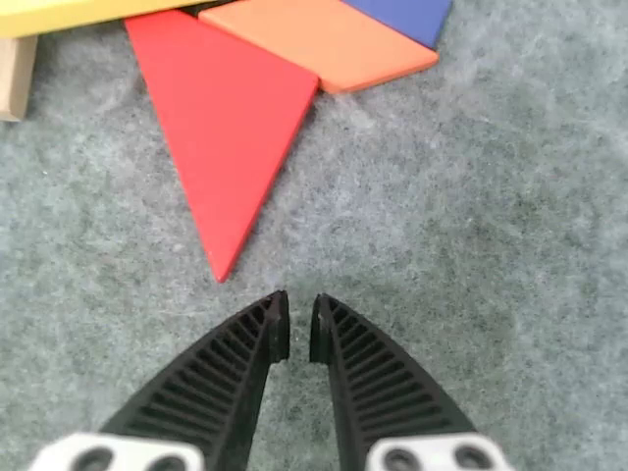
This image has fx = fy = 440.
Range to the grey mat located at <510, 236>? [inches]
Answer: about 6 inches
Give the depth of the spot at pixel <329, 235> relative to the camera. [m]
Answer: about 0.14 metres
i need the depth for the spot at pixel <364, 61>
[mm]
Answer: about 139 millimetres
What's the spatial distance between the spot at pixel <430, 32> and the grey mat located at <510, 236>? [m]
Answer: about 0.07 metres
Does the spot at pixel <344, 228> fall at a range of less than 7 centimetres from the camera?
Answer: no
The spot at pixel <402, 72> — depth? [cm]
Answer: about 14 centimetres
